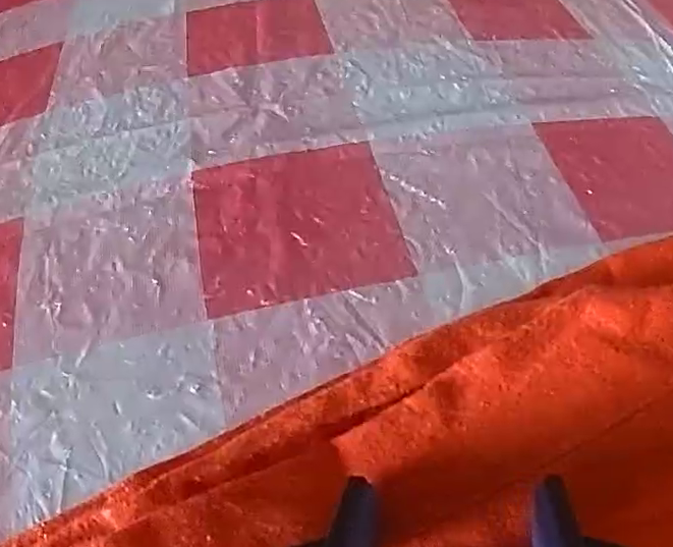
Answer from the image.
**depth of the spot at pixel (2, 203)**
19.1 centimeters

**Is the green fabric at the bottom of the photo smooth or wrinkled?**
The fabric is orange, and it's wrinkled.

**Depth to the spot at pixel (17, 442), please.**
14.1 centimeters

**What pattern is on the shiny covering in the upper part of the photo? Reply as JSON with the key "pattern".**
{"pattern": "checked"}

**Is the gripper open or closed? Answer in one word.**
Open

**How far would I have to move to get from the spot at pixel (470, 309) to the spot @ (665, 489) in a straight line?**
6.7 centimeters

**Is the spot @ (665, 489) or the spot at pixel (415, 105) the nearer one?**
the spot @ (665, 489)

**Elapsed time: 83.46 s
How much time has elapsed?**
The elapsed time is 83.46 s.

